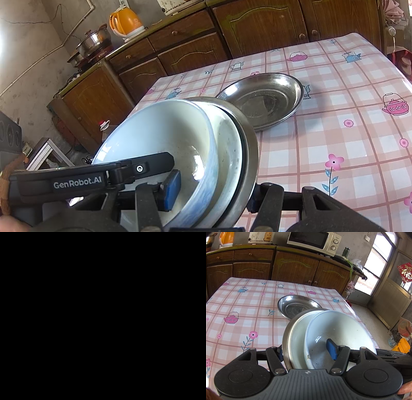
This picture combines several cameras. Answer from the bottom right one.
The scene depth at the desk at (x=244, y=312) is 12.9in.
In this image, the depth of point (x=313, y=355) is roughly 5.2in.
The distance from the camera to point (x=314, y=351) is 5.4in.
From the viewpoint of this photo, point (x=374, y=276) is 64.5in away.
From the lens, point (x=245, y=335) is about 10.4in away.
Measured from the camera, point (x=381, y=343) is 48.3in away.
